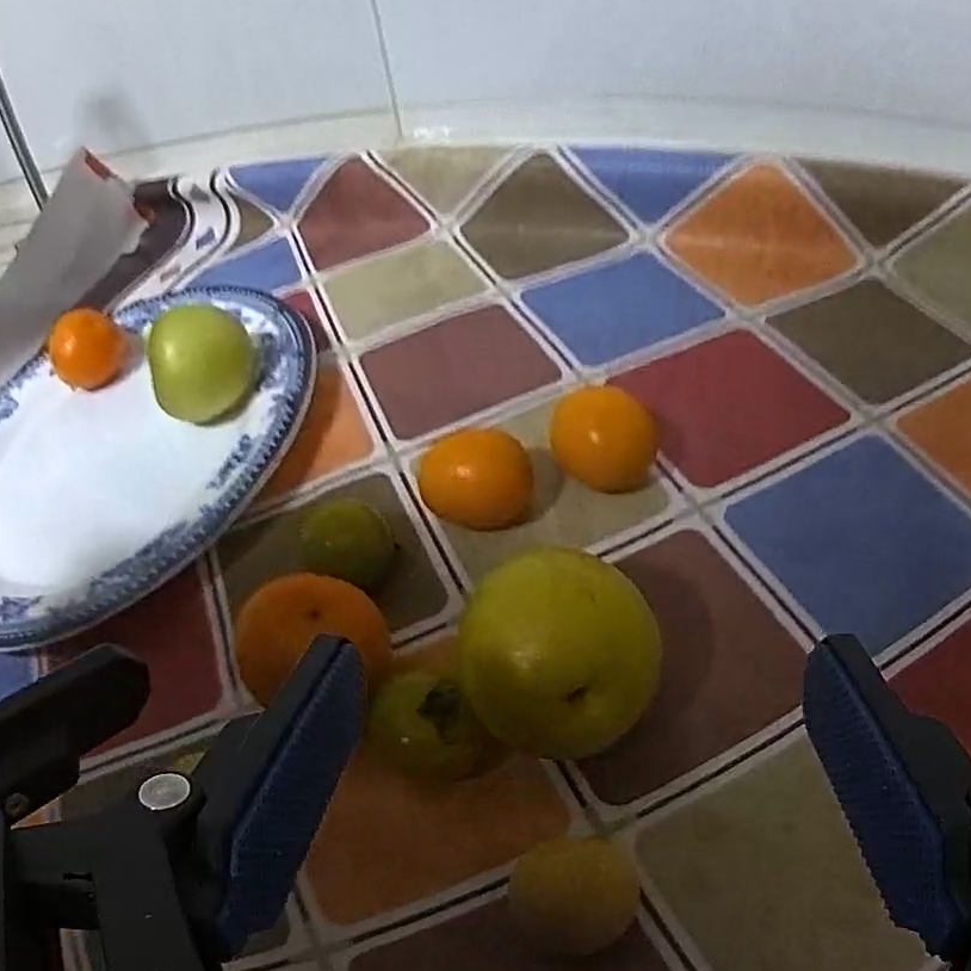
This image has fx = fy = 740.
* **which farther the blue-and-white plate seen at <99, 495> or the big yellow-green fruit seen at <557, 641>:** The blue-and-white plate
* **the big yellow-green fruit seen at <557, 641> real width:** 5 cm
